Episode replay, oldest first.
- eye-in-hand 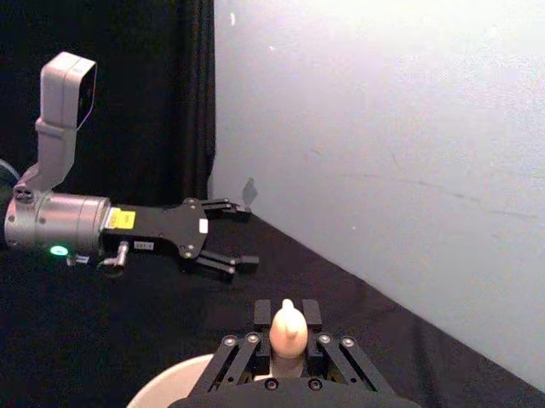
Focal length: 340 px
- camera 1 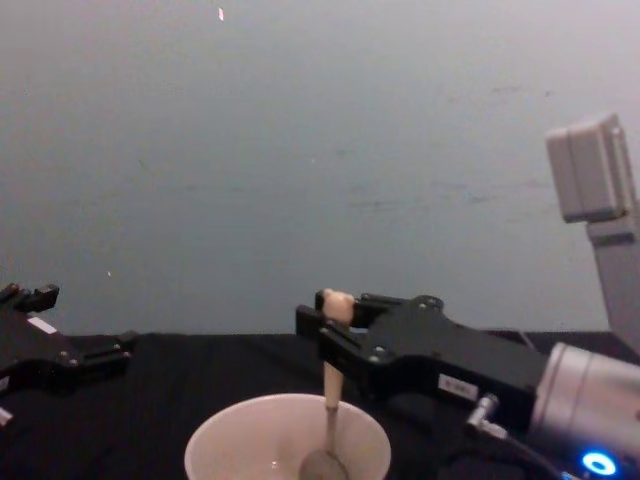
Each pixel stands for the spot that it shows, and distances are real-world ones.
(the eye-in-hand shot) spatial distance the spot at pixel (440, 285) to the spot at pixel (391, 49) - 13 inches.
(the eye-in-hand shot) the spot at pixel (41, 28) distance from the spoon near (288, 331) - 36 inches.
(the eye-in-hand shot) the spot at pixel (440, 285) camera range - 17 inches.
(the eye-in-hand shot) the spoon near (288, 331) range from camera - 5 inches.
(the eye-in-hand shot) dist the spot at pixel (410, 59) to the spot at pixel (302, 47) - 9 inches.
